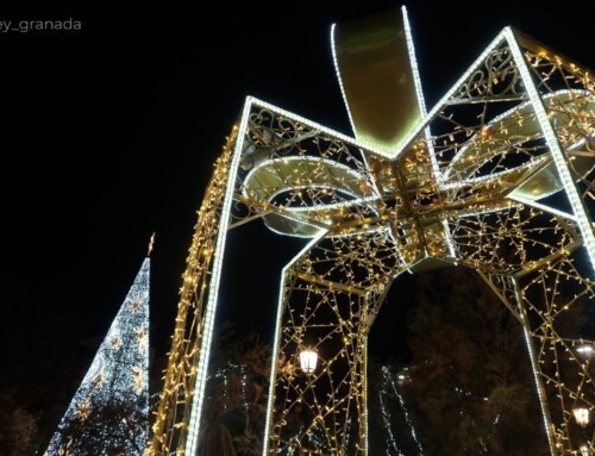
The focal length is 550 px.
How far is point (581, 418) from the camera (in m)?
8.180
